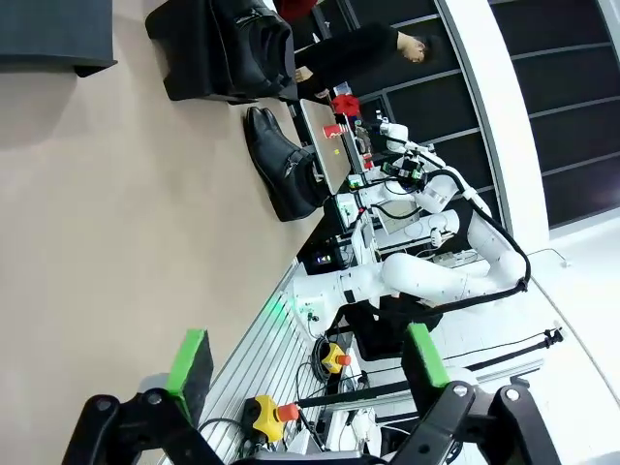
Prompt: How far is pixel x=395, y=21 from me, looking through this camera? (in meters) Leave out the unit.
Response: 3.56

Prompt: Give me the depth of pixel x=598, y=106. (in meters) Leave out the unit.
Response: 3.02

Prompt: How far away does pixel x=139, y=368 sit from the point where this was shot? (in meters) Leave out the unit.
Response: 0.31

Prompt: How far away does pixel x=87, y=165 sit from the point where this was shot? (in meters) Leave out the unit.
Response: 0.31

